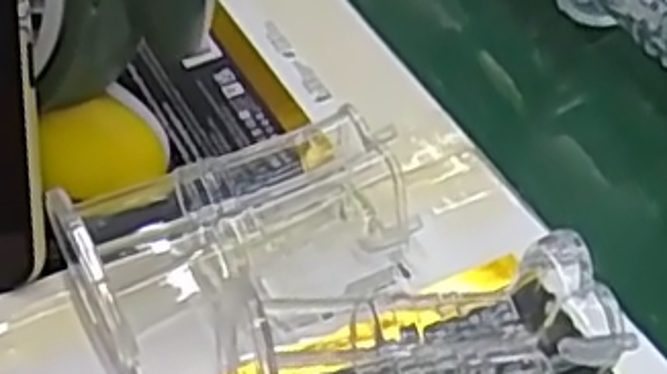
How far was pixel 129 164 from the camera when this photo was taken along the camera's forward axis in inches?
18.57

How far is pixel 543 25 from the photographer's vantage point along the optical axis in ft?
2.00

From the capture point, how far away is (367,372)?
1.311 feet

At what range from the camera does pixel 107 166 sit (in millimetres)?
468

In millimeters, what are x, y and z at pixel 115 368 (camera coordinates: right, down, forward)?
(-80, 67, 417)

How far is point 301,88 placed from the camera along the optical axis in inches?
21.30

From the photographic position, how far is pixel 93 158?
466 millimetres

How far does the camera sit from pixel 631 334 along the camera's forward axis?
0.39 metres

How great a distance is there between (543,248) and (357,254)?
78mm

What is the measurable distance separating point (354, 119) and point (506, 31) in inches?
8.20

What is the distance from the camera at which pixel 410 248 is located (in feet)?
1.49

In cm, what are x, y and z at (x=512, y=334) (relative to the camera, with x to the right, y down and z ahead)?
(6.4, 5.3, 41.0)

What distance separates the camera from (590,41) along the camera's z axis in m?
0.59

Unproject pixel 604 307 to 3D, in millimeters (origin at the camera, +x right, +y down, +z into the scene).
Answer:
(90, 40, 381)
